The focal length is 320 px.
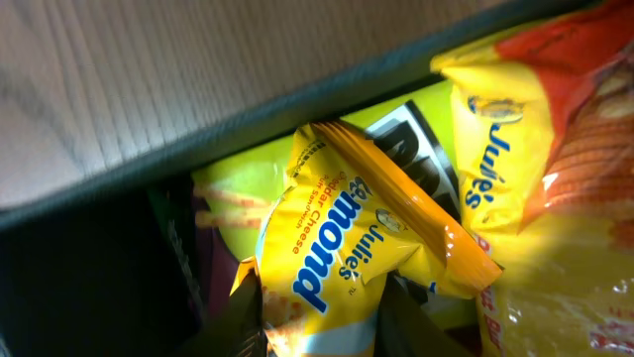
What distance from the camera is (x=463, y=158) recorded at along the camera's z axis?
81 millimetres

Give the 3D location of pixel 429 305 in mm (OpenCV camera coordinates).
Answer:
(36, 41, 101)

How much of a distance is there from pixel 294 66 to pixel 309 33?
0.047 ft

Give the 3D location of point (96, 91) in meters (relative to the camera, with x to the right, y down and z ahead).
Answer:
(-0.100, -0.039, 0.147)

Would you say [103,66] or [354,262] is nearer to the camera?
[354,262]

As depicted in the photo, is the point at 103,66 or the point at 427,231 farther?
the point at 103,66

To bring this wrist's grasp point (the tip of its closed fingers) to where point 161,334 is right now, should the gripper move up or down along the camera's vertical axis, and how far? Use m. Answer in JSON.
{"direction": "down", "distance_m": 0.017}

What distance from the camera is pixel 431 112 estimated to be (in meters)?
0.096

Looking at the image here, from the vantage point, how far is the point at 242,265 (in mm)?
100

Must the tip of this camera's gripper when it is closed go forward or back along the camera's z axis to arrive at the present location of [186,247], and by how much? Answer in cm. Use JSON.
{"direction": "forward", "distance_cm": 2.2}

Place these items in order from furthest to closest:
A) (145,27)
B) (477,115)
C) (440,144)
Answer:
(145,27) > (440,144) > (477,115)

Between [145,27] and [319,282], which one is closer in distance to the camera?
[319,282]

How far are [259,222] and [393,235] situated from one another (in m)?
0.047

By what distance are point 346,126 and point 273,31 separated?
2.39 inches

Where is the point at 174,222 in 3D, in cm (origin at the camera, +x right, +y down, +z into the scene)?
(-5.0, 1.7, 11.6)

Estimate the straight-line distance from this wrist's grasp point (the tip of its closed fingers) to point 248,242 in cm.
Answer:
3.0

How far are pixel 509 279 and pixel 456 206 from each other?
0.98 inches

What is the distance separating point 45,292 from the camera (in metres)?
0.079

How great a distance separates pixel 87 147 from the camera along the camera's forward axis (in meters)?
0.152

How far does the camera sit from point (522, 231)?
7.3 centimetres

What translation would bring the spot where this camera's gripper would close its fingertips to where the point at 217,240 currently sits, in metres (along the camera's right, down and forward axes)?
(-0.034, -0.012, 0.019)

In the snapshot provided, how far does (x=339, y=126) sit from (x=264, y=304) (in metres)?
0.053

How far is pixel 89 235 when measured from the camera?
0.305 ft

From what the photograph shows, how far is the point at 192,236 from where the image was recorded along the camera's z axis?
11.6 cm

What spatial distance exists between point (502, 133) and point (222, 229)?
0.089 metres

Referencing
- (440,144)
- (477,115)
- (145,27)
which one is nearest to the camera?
(477,115)

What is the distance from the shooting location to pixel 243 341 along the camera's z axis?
0.071 meters
